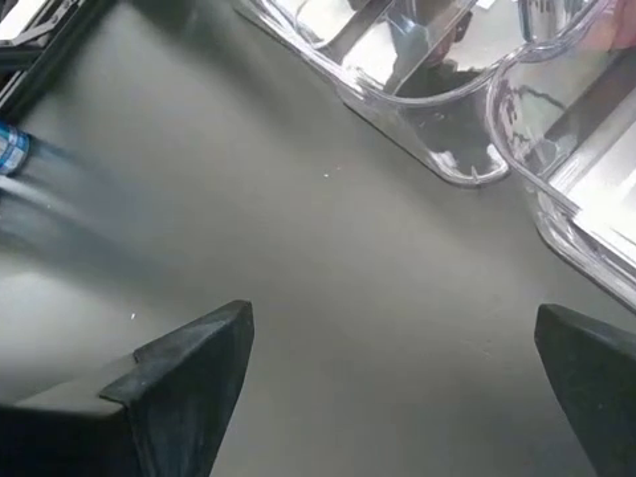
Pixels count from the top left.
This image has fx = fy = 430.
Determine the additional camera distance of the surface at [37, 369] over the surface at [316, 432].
129 mm.
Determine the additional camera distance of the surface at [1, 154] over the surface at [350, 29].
151 mm.
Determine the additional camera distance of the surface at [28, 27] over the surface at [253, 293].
217 mm.
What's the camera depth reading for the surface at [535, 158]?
227 mm.
